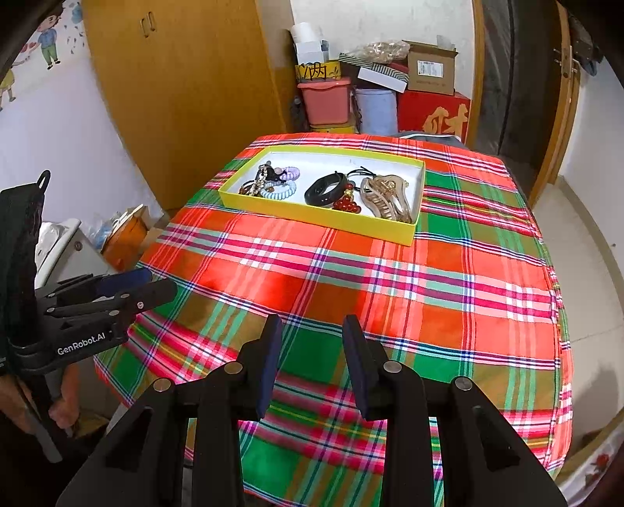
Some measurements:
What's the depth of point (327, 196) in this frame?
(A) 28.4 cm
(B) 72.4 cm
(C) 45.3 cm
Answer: (A)
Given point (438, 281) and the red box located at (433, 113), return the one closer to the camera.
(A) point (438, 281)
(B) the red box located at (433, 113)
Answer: (A)
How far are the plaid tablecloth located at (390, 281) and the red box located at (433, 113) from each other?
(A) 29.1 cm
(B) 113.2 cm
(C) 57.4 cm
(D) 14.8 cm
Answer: (B)
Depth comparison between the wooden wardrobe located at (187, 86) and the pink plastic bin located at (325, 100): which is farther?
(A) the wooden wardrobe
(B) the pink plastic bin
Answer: (B)
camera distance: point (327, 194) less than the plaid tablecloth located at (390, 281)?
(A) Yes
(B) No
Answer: (B)
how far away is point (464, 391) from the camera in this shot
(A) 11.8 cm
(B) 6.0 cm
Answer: (B)
